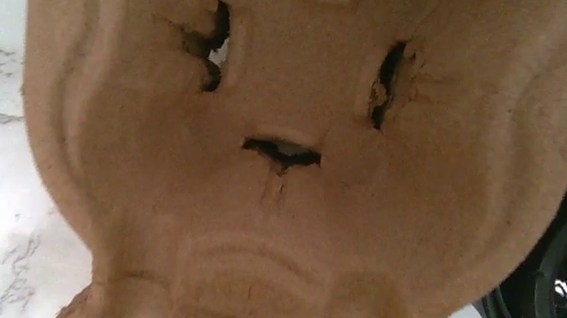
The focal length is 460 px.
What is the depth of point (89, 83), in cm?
9.4
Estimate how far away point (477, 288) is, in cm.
9.3
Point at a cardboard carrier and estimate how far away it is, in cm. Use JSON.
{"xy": [263, 171], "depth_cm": 11.8}
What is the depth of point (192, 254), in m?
0.10
